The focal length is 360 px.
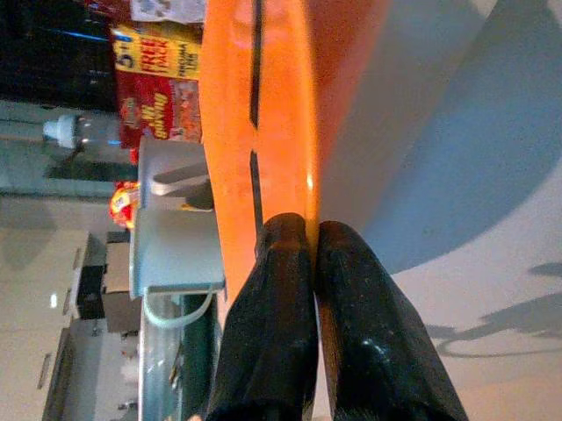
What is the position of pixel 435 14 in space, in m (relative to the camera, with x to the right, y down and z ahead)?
(0.047, -0.058, 0.106)

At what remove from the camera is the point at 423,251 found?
0.224 meters

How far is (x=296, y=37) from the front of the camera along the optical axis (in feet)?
0.285

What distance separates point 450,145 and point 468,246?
107 mm

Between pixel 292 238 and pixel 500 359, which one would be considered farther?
pixel 500 359

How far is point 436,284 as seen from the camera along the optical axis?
0.268m

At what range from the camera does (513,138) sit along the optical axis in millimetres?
168

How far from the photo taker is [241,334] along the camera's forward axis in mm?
61

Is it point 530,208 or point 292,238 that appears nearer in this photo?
point 292,238

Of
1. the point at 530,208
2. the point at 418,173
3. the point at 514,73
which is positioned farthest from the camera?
the point at 530,208

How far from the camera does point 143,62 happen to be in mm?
431

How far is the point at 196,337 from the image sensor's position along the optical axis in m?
0.340

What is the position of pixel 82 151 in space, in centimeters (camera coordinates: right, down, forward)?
(-34.8, -9.7, 61.8)

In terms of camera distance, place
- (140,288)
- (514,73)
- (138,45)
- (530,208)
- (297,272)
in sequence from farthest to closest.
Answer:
(138,45)
(140,288)
(530,208)
(514,73)
(297,272)

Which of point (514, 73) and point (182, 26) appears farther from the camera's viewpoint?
point (182, 26)

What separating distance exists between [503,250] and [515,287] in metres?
0.094

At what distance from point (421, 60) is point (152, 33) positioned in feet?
1.276

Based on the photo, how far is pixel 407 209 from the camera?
186mm

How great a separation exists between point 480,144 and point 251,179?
0.110m

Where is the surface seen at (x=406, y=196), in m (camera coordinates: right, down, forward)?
(0.064, -0.005, 0.178)

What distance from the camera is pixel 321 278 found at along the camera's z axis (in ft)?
0.248

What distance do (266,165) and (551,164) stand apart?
160mm
